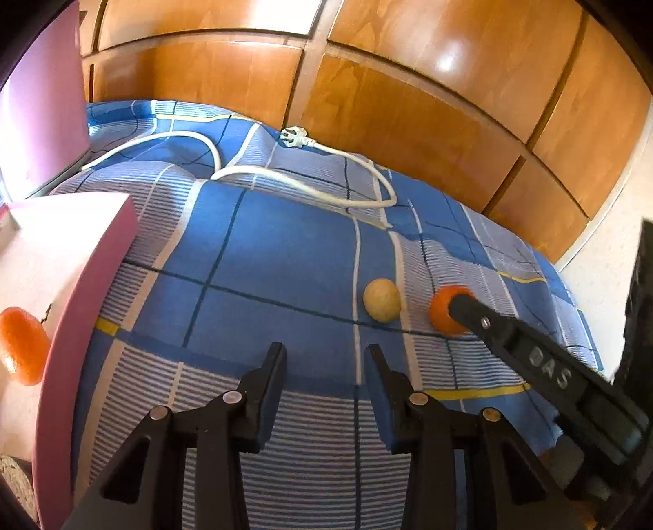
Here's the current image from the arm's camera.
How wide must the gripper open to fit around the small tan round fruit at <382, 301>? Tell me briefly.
That'd be about 25 mm.

